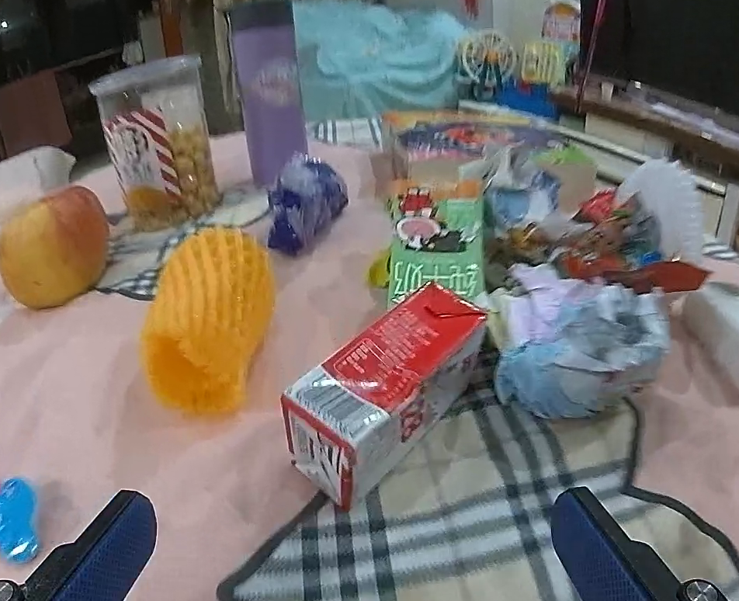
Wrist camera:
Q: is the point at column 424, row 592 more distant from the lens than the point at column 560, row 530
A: Yes.
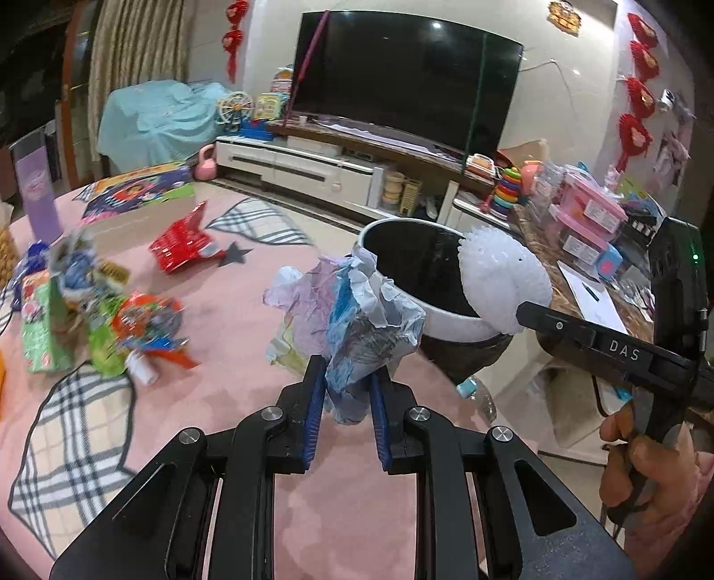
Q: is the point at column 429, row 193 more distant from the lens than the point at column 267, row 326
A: Yes.
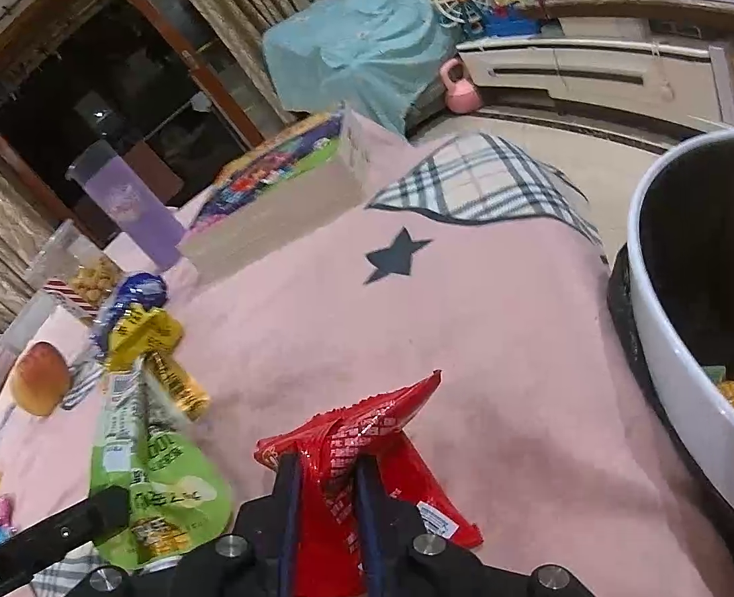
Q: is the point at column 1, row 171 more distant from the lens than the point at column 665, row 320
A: Yes.
